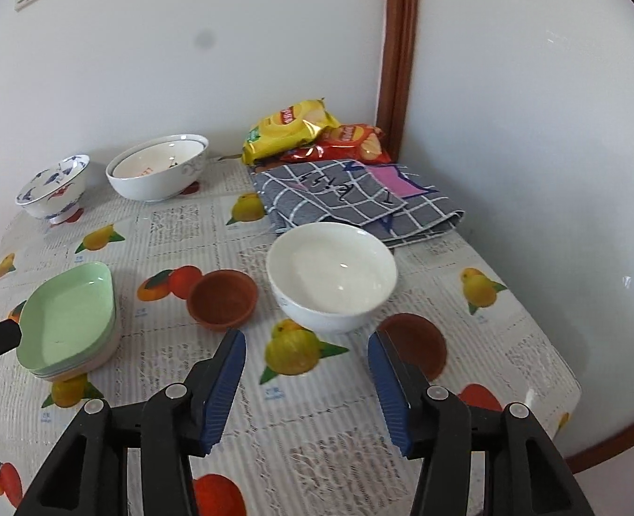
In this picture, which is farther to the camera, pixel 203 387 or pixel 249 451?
pixel 249 451

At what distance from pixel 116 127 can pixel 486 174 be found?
74.7 centimetres

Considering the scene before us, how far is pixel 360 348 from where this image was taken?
26.6 cm

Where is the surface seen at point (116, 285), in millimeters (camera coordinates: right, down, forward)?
(-248, 34, 295)

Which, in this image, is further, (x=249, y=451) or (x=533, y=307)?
(x=533, y=307)

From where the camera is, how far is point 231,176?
507 millimetres

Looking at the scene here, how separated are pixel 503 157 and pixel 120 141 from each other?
0.755m

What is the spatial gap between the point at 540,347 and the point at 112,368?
18.81 inches

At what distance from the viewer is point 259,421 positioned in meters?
0.207

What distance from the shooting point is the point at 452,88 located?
47.0 centimetres

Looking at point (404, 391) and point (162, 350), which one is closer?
point (404, 391)

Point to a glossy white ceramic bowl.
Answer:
(332, 276)

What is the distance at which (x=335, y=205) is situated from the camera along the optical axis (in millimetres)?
390

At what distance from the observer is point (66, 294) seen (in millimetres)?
254

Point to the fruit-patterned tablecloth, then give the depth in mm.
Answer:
[302,436], 200 mm

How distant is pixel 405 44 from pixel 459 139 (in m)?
0.269

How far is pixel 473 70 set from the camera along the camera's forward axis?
40.2cm

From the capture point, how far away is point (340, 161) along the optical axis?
0.452 metres

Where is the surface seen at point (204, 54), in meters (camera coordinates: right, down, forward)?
(-0.220, -0.408, 0.440)
